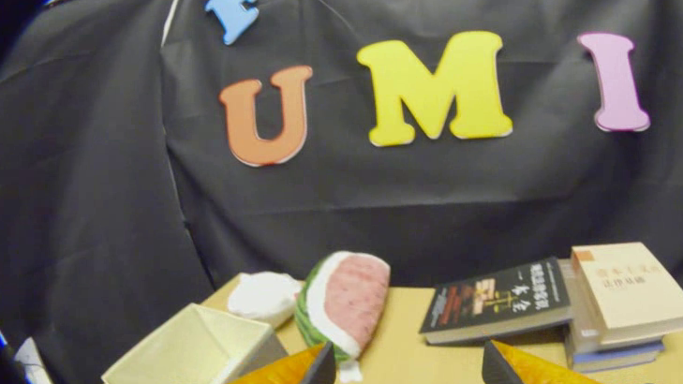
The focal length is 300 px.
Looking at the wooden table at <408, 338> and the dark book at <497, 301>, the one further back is the wooden table.
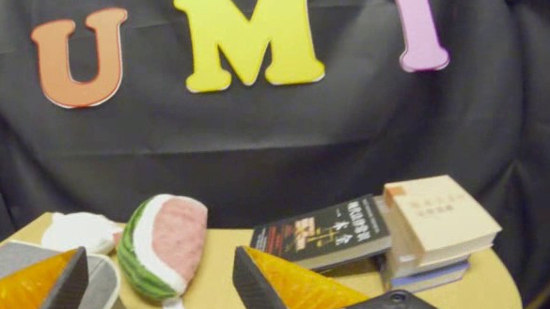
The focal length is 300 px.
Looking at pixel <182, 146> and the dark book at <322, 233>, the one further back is pixel <182, 146>.
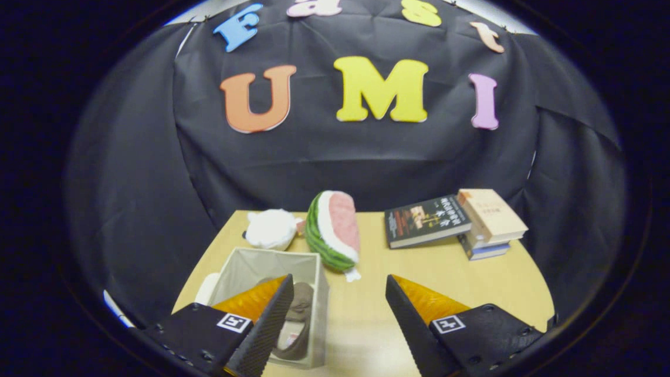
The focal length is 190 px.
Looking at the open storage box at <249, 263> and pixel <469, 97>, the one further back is pixel <469, 97>.
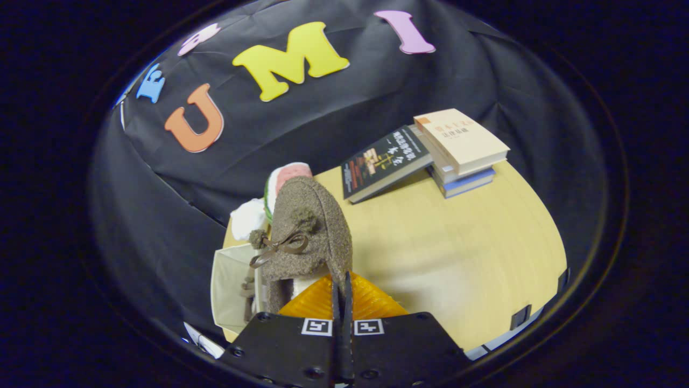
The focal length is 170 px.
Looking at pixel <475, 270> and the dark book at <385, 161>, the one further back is the dark book at <385, 161>.
